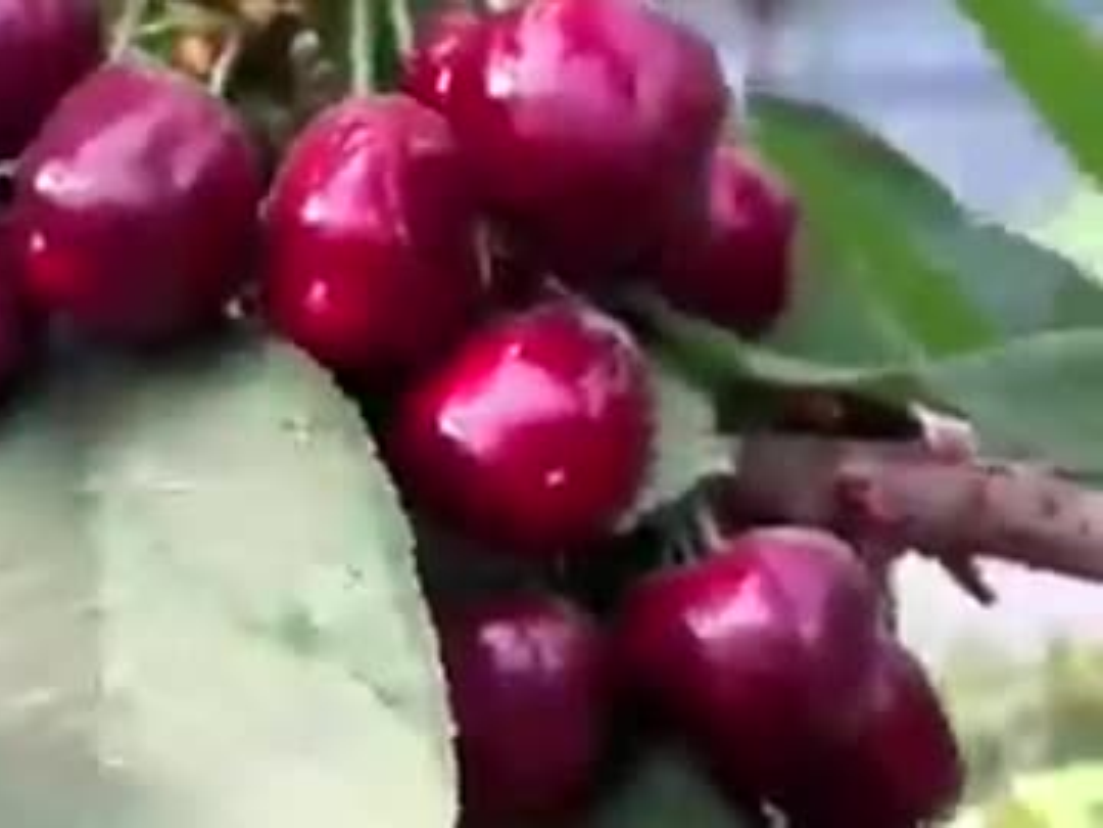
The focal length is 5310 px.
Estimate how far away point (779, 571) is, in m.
0.48
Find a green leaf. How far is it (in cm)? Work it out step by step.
Location: (868, 237)
Opposite edges: (755, 102), (963, 348)
Span in the image = sqrt((963 - 755)**2 + (348 - 102)**2) = 322 px
Actual span ~ 3.7 cm
Distance from the camera = focal length * actual span / span in the image = 5310 * 3.7 / 322 = 61.0 cm
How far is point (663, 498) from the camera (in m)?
0.48
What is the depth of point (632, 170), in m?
0.48
